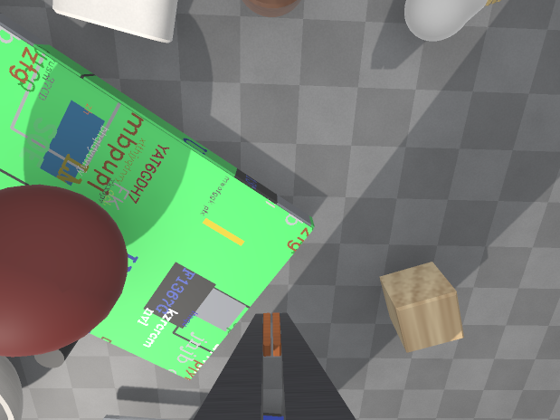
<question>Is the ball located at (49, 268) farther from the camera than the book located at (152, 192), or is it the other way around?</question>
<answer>Probably the book.</answer>
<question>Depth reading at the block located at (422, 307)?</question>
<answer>17.9 centimetres.</answer>
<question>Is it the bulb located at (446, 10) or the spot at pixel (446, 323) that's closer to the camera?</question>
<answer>Going with the bulb located at (446, 10).</answer>
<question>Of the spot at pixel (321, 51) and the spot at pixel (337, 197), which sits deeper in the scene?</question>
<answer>That would be the spot at pixel (337, 197).</answer>
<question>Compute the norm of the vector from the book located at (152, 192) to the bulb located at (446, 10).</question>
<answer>Approximately 14.3 centimetres.</answer>
